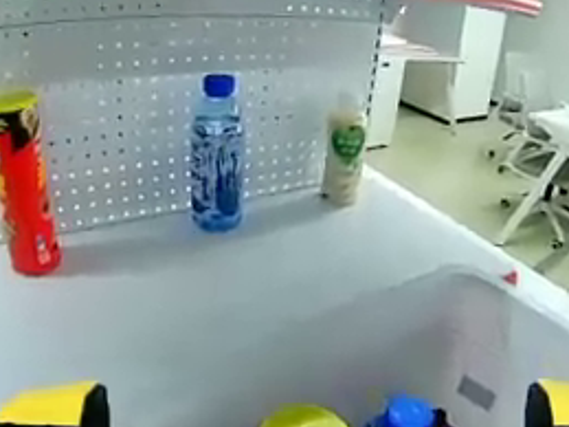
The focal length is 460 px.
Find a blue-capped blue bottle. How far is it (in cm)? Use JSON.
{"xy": [216, 148], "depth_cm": 57.7}
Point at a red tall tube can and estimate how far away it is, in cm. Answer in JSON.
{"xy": [9, 115], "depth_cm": 39.7}
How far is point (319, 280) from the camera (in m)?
0.551
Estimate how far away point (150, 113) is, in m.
0.606
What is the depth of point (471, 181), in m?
3.260
